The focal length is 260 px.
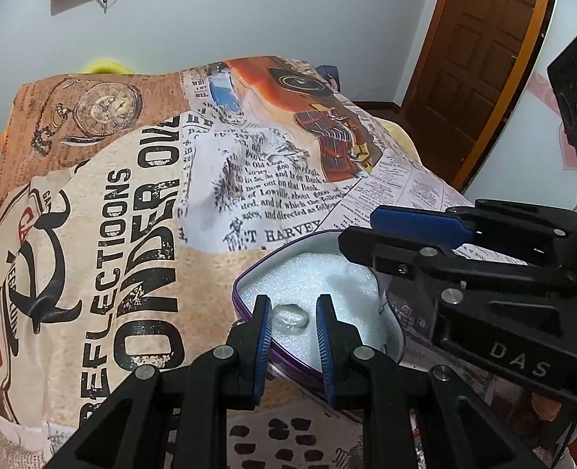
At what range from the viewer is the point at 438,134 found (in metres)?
1.606

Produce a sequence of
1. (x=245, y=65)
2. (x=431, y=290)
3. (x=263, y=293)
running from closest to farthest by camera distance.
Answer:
(x=431, y=290) < (x=263, y=293) < (x=245, y=65)

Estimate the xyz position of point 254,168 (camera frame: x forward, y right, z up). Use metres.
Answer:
(0.242, -0.033, 0.063)

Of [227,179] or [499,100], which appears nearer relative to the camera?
[227,179]

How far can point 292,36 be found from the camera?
3.660ft

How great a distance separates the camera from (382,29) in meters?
1.273

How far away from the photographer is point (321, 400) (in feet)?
0.421

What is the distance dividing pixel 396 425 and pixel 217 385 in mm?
50

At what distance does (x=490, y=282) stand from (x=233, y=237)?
0.164 metres

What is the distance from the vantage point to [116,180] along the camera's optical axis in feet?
0.630

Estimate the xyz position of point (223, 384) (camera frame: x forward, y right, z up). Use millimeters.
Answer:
(67, -20, -45)

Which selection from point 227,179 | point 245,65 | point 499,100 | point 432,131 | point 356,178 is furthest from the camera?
point 432,131

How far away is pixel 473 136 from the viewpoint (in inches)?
52.76

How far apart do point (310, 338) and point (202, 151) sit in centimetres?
18.1

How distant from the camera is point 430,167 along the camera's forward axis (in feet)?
4.912

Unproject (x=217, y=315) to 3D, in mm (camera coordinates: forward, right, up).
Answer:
(150, -44, -49)

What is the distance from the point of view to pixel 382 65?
5.047 ft

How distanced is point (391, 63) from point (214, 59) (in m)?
1.329

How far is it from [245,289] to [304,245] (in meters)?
0.050

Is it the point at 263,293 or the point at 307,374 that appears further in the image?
the point at 263,293

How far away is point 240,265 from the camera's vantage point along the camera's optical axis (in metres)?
0.179

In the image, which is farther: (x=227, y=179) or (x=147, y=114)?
(x=147, y=114)

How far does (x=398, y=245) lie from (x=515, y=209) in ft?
0.271
